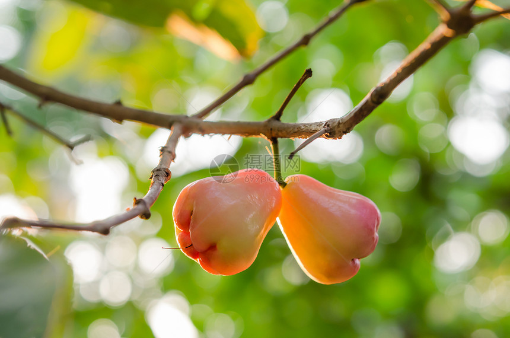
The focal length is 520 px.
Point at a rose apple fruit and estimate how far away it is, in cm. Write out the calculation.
Pixel: (226, 219)
Opposite edges: (185, 254), (272, 178)
Size in the image = sqrt((272 - 185)^2 + (254 - 178)^2) = 116 px
Actual size: about 5.3 cm
Depth = focal length * actual size / size in the image = 520 * 5.3 / 116 = 23.8 cm
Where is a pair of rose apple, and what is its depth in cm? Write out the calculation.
Pixel: (257, 210)
Opposite edges: (173, 215), (376, 231)
Size in the image = sqrt((376 - 173)^2 + (231 - 215)^2) = 204 px
Actual size: about 9.8 cm
Depth = focal length * actual size / size in the image = 520 * 9.8 / 204 = 25.0 cm
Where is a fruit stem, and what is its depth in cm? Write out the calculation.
Pixel: (277, 162)
Opposite edges: (273, 137), (282, 187)
Size in the image = sqrt((282 - 273)^2 + (187 - 137)^2) = 51 px
Actual size: about 2.5 cm
Depth = focal length * actual size / size in the image = 520 * 2.5 / 51 = 25.5 cm
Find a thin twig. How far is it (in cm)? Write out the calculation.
Pixel: (292, 93)
Opposite edges: (274, 119), (311, 68)
Size in the image = sqrt((311 - 274)^2 + (119 - 68)^2) = 63 px
Actual size: about 2.8 cm
Depth = focal length * actual size / size in the image = 520 * 2.8 / 63 = 23.1 cm
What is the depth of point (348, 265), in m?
0.253
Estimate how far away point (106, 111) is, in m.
0.271
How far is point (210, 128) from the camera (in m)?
0.248
